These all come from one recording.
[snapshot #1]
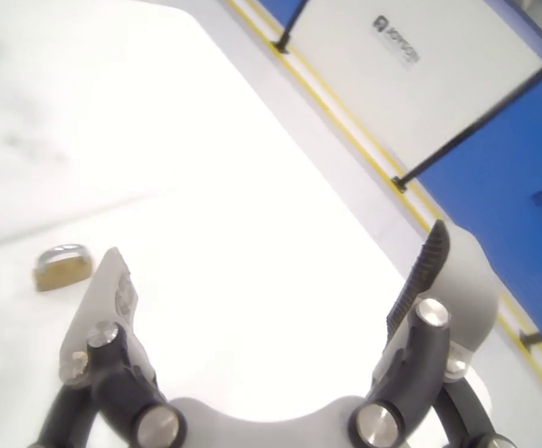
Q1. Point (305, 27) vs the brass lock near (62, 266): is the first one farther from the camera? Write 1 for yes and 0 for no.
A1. 1

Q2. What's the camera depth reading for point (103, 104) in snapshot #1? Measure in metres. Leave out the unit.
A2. 0.39

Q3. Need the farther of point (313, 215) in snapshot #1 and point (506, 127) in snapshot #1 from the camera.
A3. point (506, 127) in snapshot #1

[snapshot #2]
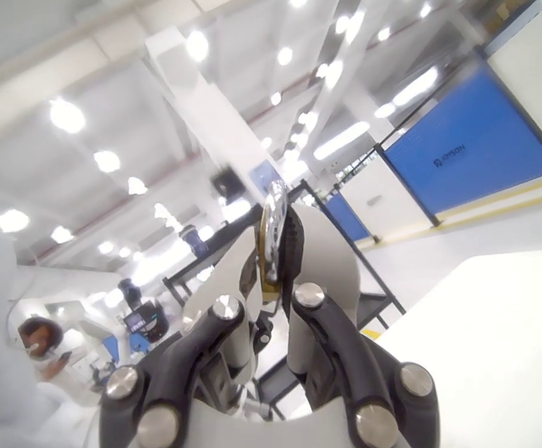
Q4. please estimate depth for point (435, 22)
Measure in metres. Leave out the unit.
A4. 5.98

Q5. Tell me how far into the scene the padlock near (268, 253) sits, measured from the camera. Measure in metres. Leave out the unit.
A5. 0.12

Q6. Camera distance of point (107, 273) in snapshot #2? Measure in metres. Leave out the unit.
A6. 6.75

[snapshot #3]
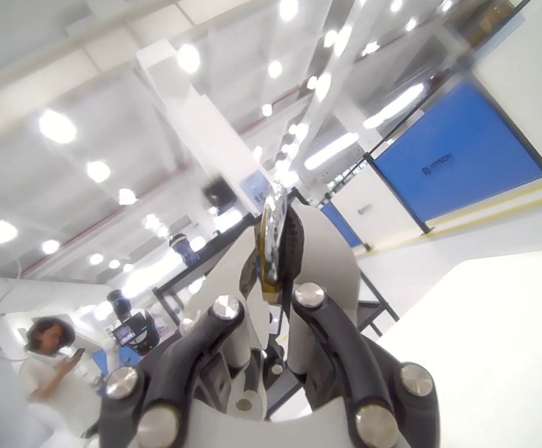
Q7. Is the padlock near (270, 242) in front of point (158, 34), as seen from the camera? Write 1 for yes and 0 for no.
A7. 1

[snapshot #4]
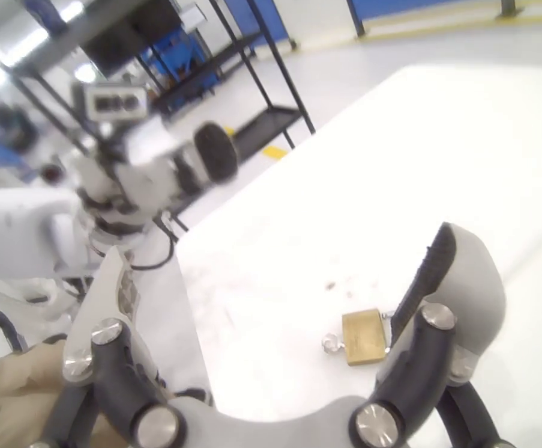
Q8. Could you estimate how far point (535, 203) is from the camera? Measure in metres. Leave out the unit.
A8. 0.25

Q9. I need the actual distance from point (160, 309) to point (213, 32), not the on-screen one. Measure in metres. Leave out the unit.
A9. 3.55

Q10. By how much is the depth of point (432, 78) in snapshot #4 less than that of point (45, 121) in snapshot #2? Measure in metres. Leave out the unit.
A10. 3.58

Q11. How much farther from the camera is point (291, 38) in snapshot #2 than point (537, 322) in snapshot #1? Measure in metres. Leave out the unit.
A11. 3.31

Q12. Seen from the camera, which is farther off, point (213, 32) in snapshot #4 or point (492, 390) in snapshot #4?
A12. point (213, 32) in snapshot #4

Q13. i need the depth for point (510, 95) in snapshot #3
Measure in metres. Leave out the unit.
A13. 1.89

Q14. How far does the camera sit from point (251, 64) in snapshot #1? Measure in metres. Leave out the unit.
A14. 2.03

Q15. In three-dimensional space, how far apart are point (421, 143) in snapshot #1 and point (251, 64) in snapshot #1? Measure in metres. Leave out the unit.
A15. 1.32

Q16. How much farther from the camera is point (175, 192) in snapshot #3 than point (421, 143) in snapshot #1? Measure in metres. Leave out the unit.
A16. 4.45

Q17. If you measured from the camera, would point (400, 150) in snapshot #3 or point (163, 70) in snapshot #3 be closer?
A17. point (400, 150) in snapshot #3

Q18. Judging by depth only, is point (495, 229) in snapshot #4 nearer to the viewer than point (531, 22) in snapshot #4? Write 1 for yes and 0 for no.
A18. 1

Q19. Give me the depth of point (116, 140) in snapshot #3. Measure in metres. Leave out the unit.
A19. 4.94

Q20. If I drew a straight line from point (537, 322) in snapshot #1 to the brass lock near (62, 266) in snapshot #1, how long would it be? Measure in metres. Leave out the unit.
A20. 2.73

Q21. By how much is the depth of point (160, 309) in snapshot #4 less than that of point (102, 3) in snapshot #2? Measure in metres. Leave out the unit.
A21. 2.00

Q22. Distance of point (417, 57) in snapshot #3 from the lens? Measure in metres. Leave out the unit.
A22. 6.53

